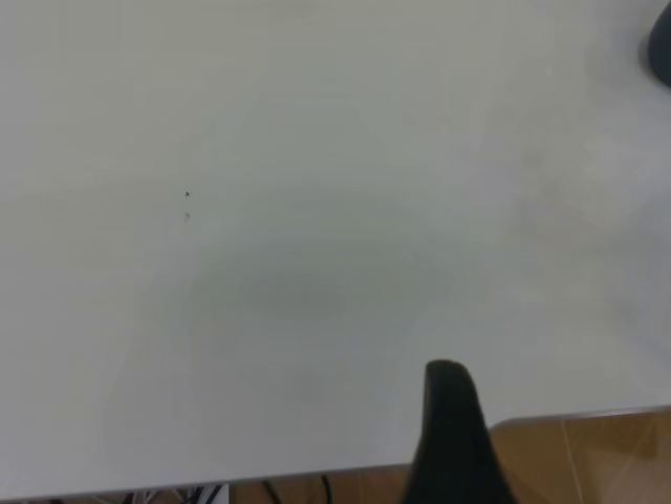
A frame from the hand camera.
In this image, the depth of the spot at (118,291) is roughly 0.503 meters.
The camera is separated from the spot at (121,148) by 0.560 meters.
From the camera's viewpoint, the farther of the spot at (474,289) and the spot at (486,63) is the spot at (486,63).
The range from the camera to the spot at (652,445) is 1.433 meters.
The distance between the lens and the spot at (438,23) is 0.625 meters.
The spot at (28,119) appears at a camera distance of 0.572 meters.
